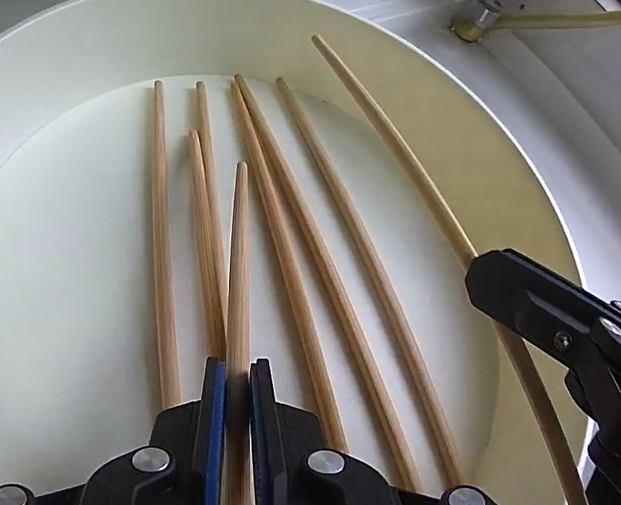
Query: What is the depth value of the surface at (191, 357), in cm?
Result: 16.3 cm
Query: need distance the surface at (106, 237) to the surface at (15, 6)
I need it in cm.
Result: 22.4 cm
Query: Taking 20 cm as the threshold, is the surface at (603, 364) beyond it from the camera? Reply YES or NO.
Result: NO
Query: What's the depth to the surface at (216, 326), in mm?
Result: 169 mm
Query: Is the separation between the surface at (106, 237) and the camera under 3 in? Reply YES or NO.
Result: NO
